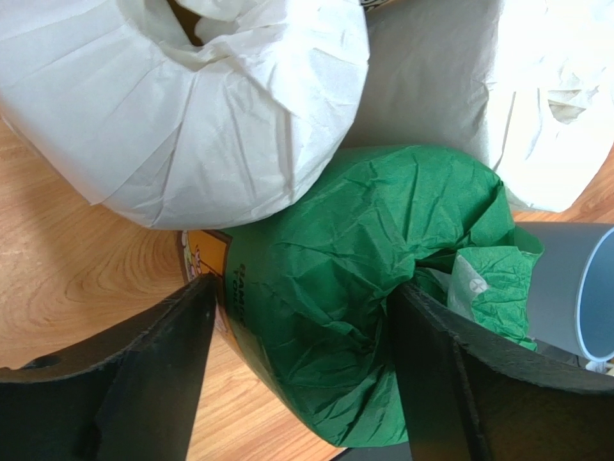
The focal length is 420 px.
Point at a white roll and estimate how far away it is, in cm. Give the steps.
Location: (190, 133)
Edge pixels: (3, 114), (354, 114)
Size in pixels = 354 - 3 = 351 px
Physical size ≈ 8.4 cm
Depth = focal length * physical size / size in pixels = 420 * 8.4 / 351 = 10.1 cm
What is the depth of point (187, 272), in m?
0.204
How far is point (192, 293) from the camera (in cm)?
12.1
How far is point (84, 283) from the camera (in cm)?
18.8
